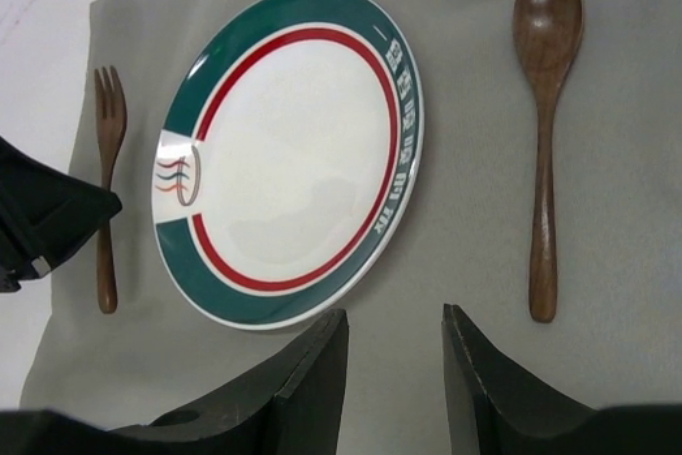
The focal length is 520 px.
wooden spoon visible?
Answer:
Yes.
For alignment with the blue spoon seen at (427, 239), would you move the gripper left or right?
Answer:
Not in the image.
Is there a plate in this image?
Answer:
Yes.
